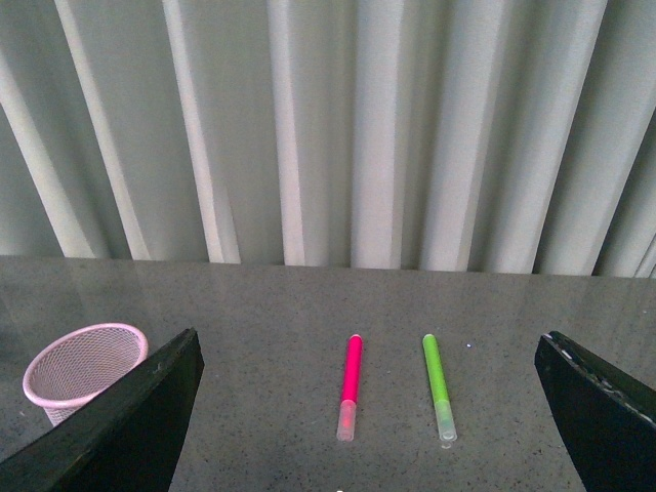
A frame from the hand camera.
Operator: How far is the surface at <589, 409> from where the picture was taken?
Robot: about 8.1 cm
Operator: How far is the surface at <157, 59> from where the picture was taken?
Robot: about 54.9 cm
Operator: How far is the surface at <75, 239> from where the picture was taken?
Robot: about 66.8 cm
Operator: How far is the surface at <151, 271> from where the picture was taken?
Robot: about 63.8 cm
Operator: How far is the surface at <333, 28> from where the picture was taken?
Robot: about 51.3 cm
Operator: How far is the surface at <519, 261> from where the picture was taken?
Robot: about 62.5 cm
